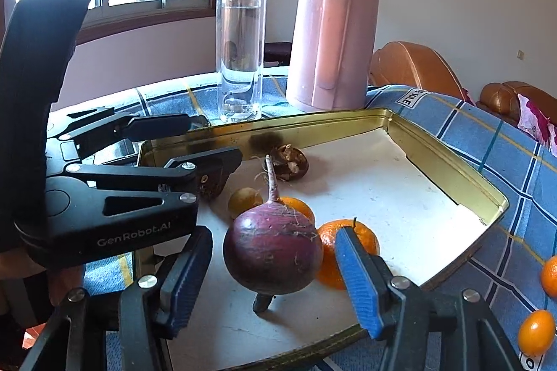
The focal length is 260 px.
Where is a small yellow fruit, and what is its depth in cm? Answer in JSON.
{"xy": [246, 198], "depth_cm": 18.8}
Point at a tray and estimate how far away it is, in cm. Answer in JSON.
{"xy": [307, 325], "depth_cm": 13.0}
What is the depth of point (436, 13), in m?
1.687
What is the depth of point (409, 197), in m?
0.229
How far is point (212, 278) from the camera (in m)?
0.154
